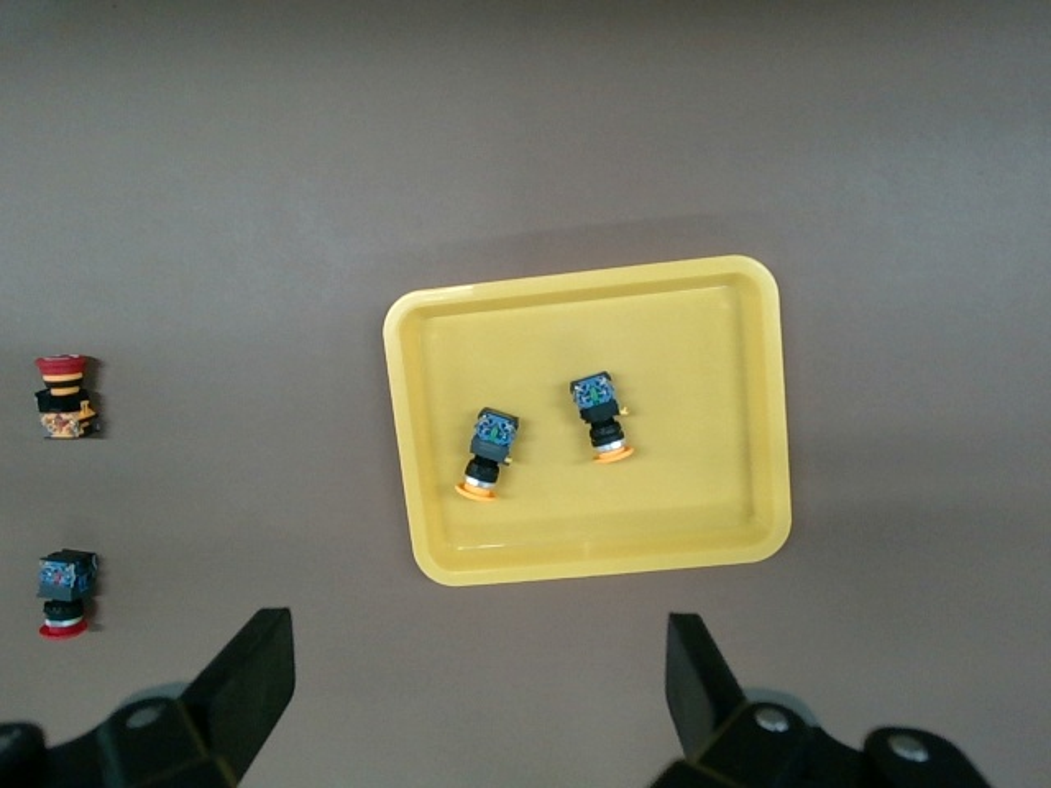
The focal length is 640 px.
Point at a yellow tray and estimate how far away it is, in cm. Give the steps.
Pixel: (683, 335)
Endpoints: (400, 443), (784, 404)
Apparent span = sqrt((784 - 400)**2 + (443 - 404)**2) = 386 px
True span ~ 33.0 cm
Distance = focal length * true span / apparent span = 640 * 33.0 / 386 = 54.7 cm
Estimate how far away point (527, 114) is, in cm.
54.1
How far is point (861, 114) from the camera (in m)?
0.524
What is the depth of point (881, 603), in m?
0.576
